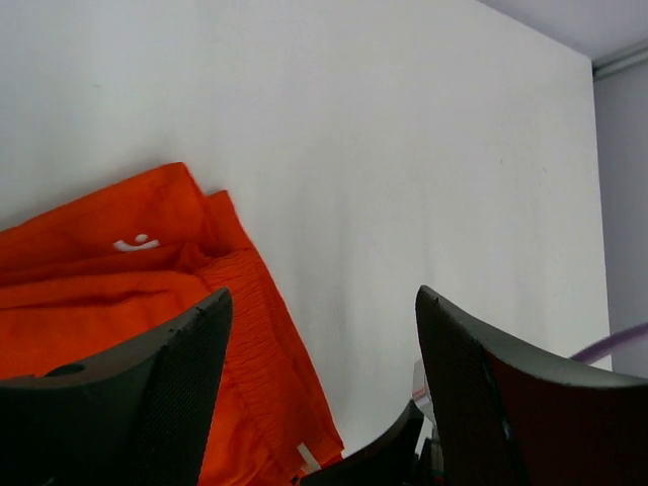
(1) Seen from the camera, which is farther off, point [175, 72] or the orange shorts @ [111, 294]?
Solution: point [175, 72]
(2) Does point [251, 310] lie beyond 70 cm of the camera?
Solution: no
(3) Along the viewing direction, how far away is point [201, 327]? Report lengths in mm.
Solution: 112 mm
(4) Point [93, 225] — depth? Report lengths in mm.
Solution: 272 mm
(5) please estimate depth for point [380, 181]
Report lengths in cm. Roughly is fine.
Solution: 43 cm
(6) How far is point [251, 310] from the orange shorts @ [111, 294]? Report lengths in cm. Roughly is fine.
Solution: 9 cm
